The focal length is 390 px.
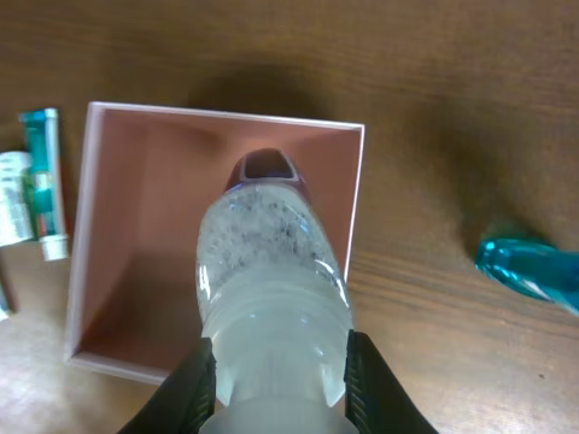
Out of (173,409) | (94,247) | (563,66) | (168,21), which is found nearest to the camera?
(173,409)

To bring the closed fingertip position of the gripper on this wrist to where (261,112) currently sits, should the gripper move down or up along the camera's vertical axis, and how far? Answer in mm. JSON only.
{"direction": "up", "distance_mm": 129}

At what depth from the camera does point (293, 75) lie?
350 millimetres

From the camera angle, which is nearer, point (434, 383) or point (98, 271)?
point (98, 271)

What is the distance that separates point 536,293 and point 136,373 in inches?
11.04

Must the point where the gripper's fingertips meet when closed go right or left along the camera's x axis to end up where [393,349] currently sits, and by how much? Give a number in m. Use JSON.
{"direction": "right", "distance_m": 0.097}

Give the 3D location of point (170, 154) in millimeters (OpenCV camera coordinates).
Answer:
(-112, -58, 361)

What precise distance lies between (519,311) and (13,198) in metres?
0.461

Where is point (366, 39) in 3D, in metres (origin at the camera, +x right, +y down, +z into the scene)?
(0.066, -0.155, 0.344)

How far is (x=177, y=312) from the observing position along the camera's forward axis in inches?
14.25

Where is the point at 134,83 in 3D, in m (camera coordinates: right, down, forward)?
(-0.149, -0.128, 0.364)

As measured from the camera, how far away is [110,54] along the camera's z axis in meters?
0.366

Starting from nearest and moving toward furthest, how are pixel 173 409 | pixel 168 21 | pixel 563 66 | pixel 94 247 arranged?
pixel 173 409, pixel 94 247, pixel 563 66, pixel 168 21

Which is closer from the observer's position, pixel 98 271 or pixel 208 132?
pixel 98 271

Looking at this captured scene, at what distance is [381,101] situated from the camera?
34.4 cm

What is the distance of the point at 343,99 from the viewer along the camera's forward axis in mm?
347

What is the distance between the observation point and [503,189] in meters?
0.336

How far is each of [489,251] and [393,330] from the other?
10.2 cm

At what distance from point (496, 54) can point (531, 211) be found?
0.133 meters

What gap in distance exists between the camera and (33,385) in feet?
1.247

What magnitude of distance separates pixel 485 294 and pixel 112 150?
1.081ft

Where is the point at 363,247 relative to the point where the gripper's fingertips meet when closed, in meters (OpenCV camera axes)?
(0.071, -0.008, 0.253)

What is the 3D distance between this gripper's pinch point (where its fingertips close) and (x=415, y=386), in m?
0.298

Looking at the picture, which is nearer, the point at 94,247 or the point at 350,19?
the point at 94,247

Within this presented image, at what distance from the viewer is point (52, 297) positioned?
1.233ft

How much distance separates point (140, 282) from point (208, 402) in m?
0.311

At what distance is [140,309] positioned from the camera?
0.366 metres
